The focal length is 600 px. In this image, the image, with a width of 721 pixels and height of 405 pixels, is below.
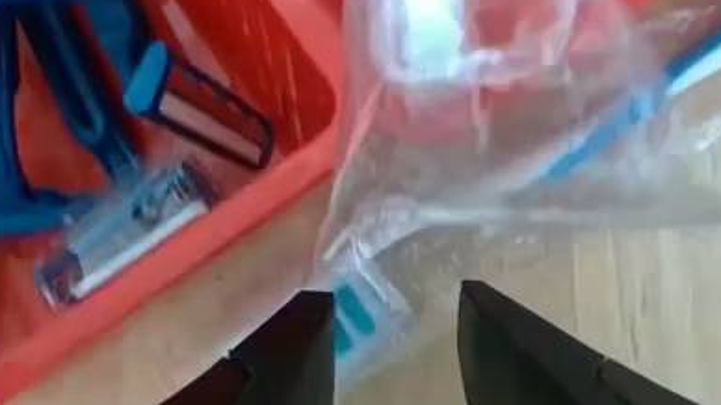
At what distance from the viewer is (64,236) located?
0.123 meters

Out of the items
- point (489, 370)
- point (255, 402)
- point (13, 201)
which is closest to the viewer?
point (255, 402)

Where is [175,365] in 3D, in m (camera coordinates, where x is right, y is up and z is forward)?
(-0.038, -0.034, 0.123)

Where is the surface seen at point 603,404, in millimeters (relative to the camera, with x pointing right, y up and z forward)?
(26, -21, 65)

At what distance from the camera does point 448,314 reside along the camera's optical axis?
12.2cm

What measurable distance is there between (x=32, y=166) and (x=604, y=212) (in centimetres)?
12.2

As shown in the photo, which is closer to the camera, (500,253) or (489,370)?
(489,370)

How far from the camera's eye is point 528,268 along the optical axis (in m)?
0.122

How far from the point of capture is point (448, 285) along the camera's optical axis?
0.121 metres

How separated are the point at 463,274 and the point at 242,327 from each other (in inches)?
1.83

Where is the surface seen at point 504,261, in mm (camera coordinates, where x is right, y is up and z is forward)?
(29, -12, 122)

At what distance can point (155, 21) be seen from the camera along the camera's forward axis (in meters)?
0.132

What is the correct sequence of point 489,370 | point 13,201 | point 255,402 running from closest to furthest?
point 255,402
point 489,370
point 13,201

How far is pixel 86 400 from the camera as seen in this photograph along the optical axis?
0.123 metres

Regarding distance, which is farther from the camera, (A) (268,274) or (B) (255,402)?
(A) (268,274)

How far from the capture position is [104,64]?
0.425 ft

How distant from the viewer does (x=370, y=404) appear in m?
0.120

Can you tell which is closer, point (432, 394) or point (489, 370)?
point (489, 370)

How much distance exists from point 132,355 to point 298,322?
0.180 feet

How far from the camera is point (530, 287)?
12.2cm

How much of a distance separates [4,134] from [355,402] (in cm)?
8.8

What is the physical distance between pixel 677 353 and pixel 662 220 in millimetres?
26

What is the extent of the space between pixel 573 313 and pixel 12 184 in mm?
116
